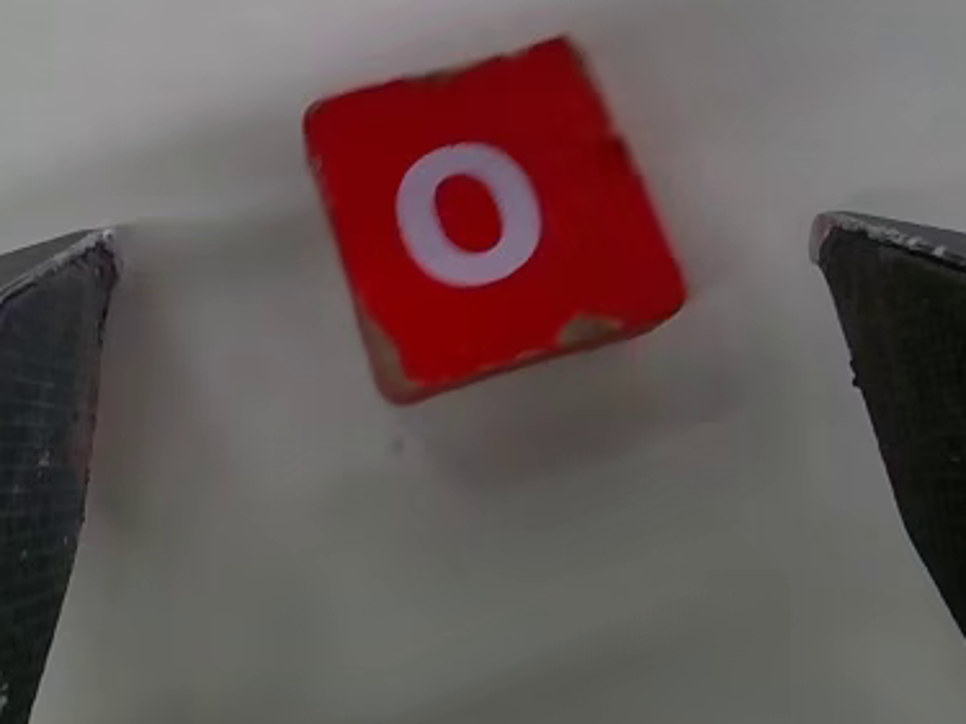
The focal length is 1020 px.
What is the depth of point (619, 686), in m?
0.09
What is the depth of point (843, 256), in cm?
9.3
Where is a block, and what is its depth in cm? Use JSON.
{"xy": [485, 220], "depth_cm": 9.7}
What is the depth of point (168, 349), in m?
0.10
